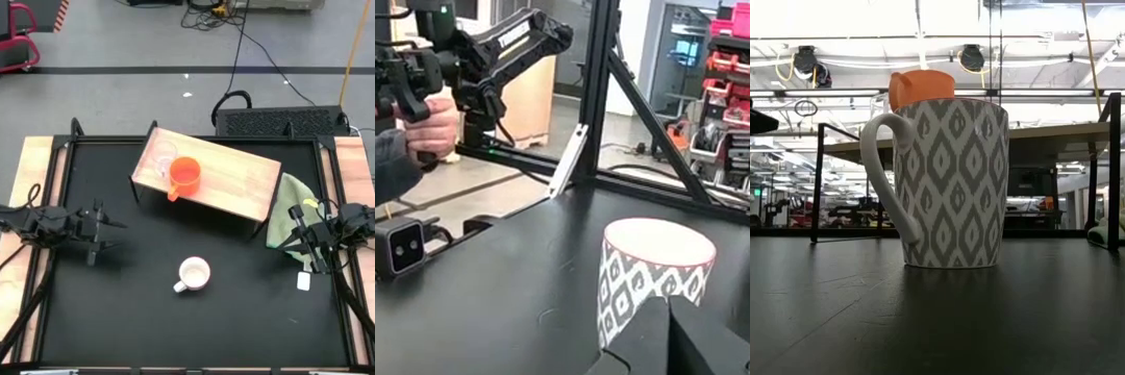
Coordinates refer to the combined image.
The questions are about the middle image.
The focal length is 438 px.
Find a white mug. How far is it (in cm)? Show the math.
Pixel: (647, 284)
Edge pixels: (598, 281), (703, 290)
Apparent span = √((703 − 598)² + (290 − 281)²) = 105 px
Real span ≈ 7.9 cm
Distance = focal length × real span ÷ apparent span = 438 × 7.9 ÷ 105 = 33.0 cm
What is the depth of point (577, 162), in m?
0.75
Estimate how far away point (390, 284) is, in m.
0.41
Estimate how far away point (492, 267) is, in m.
0.47
